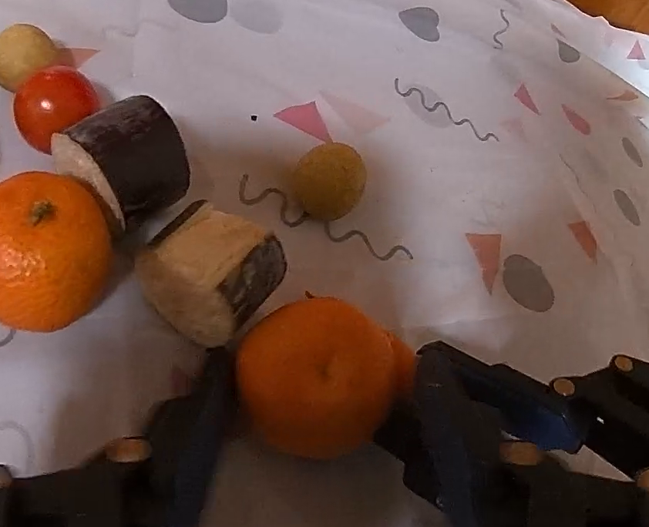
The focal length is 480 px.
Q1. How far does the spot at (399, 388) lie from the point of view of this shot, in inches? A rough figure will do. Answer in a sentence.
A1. The distance from the camera to the spot at (399, 388) is 5 in.

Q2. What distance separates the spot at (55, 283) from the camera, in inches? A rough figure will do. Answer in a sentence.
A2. Measured from the camera, the spot at (55, 283) is 4 in away.

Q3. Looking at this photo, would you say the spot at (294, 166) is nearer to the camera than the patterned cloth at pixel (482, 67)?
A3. yep

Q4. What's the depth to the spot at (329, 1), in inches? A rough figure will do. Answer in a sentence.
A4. The spot at (329, 1) lies at roughly 9 in from the camera.

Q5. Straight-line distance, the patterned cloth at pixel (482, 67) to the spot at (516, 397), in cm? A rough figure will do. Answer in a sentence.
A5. The actual distance between the patterned cloth at pixel (482, 67) and the spot at (516, 397) is close to 23 cm.

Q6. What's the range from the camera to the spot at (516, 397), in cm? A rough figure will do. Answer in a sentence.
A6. The camera sees the spot at (516, 397) at a depth of 13 cm.

